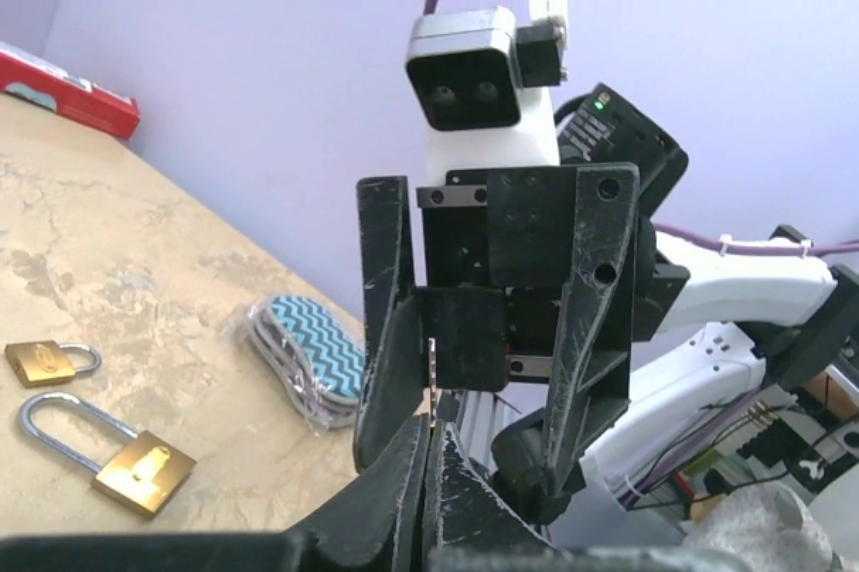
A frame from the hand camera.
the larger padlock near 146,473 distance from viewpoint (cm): 38.4
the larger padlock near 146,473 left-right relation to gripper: left
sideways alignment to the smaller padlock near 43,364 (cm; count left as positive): 29.6
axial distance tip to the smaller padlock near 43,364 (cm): 17.5
